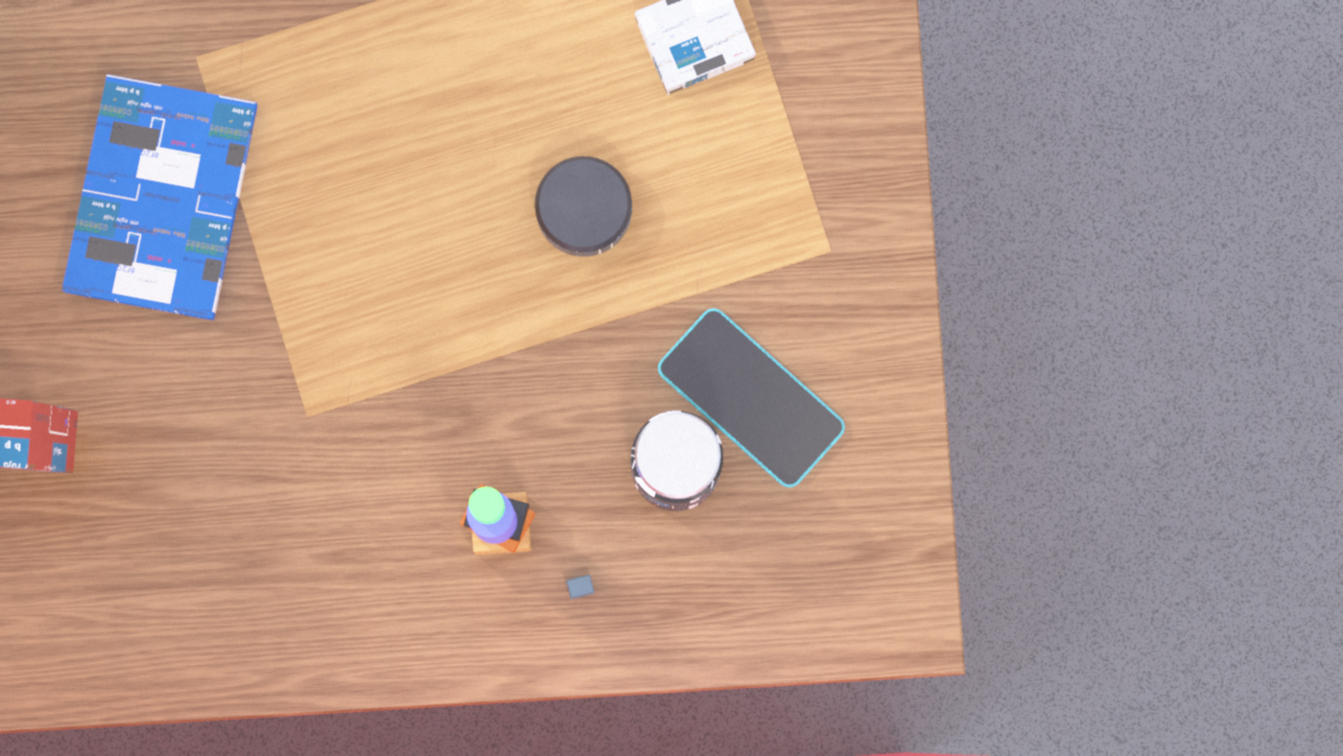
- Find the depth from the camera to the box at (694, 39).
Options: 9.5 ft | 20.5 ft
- 9.5 ft
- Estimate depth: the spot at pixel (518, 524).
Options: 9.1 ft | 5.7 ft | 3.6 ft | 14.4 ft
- 9.1 ft
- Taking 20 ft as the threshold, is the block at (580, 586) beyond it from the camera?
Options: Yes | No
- No
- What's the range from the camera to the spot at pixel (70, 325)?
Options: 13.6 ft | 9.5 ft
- 9.5 ft
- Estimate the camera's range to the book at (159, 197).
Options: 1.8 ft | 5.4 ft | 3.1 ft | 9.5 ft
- 9.5 ft
